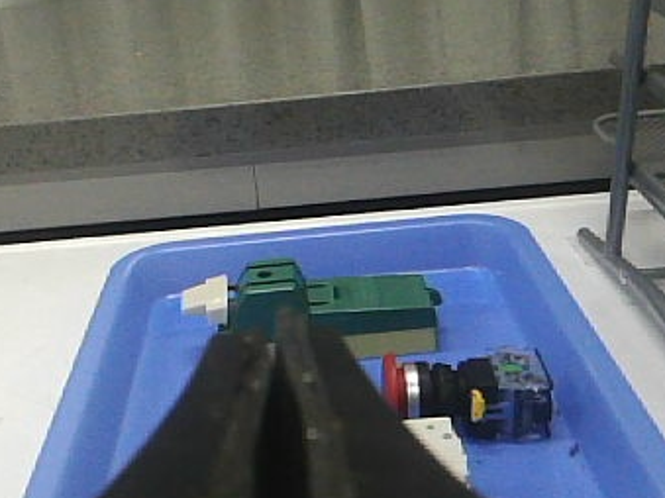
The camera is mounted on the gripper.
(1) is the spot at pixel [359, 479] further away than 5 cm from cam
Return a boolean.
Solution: True
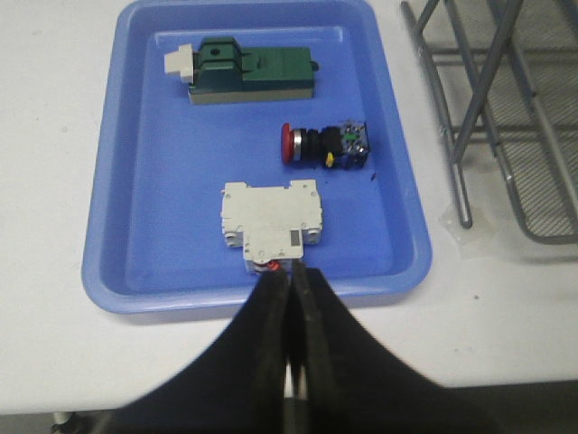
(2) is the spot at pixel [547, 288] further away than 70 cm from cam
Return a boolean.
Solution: False
